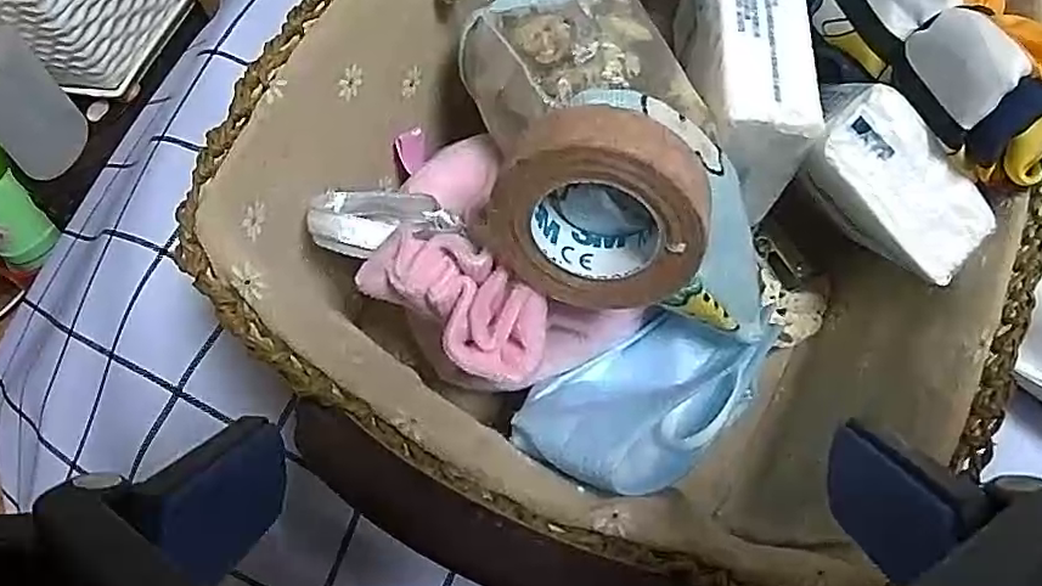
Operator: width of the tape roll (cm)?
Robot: 4.1 centimetres
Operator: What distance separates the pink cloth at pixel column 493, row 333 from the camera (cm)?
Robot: 18.6 centimetres
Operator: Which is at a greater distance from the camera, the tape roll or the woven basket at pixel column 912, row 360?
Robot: The woven basket
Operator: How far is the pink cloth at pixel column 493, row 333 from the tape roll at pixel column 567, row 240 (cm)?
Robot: 2.6 centimetres
